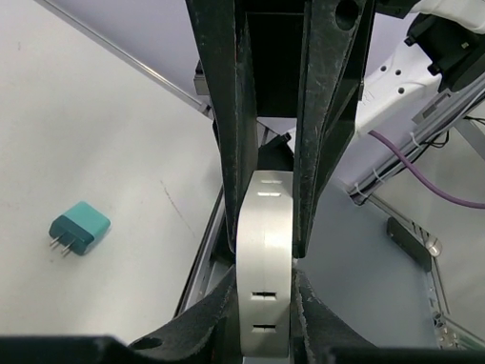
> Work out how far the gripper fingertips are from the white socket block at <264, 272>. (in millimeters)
40 millimetres
